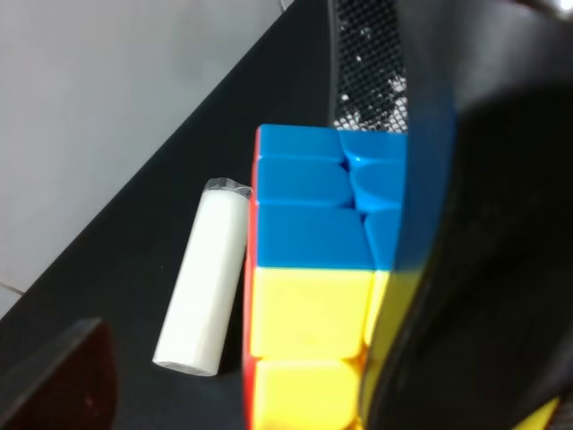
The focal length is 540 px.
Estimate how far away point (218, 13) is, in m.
0.575
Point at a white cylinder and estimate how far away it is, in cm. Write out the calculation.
Pixel: (193, 331)
Opposite edges: (183, 371), (235, 182)
Span in the image = √((235 - 183)² + (371 - 182)²) = 196 px
Physical span ≈ 16.2 cm
Depth = focal length × physical span / span in the image = 540 × 16.2 / 196 = 44.6 cm
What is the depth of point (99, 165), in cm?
54.8
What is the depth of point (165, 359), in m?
0.423
